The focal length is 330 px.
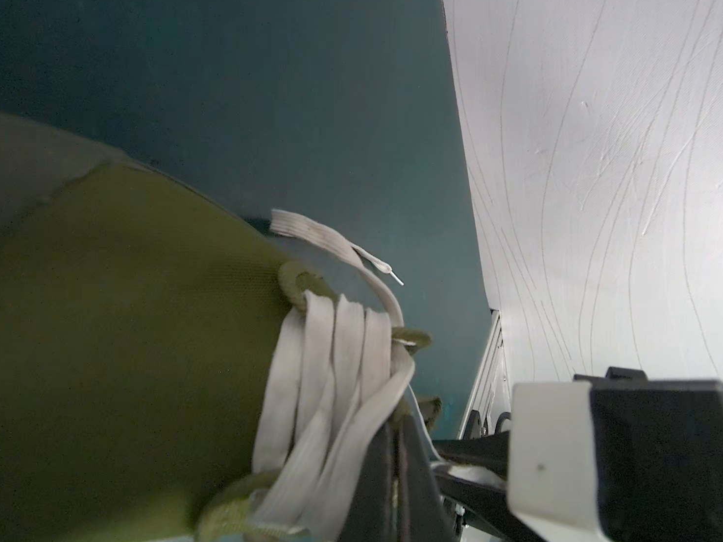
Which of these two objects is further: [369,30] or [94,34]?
[369,30]

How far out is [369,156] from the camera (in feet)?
0.82

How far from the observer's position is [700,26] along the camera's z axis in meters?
0.31

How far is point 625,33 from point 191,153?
48.6 cm

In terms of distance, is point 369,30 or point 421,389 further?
point 421,389

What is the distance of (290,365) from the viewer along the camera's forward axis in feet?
0.36

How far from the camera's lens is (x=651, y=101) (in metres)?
0.36

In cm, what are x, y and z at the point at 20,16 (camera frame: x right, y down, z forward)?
(-10.2, -7.2, 10.7)

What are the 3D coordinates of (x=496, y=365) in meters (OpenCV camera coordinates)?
(0.261, 0.168, 0.613)

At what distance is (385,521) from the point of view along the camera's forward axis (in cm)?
6.7

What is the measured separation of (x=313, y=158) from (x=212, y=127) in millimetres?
61

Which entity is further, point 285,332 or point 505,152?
point 505,152

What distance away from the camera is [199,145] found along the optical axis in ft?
0.50

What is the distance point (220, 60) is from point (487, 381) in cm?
56.1

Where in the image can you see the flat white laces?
(328,377)

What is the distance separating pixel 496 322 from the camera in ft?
2.02

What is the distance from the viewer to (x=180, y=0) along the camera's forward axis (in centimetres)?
14.2

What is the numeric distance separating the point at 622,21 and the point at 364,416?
0.51 m
